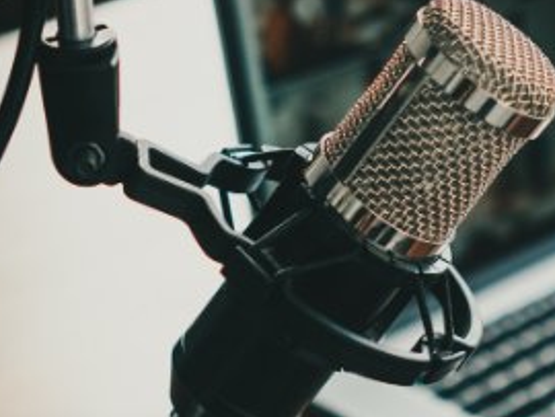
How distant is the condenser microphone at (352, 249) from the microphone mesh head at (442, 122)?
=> 4.7 centimetres
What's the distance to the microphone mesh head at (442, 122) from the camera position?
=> 64.3 centimetres
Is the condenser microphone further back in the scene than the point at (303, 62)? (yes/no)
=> no
